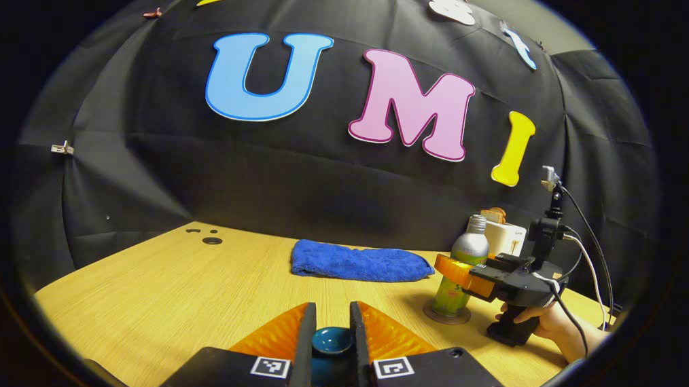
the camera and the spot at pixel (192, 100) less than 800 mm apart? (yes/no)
yes
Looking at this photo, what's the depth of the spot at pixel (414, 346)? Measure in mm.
That's 75 mm.
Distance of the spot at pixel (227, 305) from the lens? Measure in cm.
Its depth is about 25.1 cm.
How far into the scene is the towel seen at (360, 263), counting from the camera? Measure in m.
I'd estimate 0.475 m.
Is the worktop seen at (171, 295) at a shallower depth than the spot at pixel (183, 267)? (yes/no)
yes
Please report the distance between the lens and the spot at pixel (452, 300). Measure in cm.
About 29.2 cm.
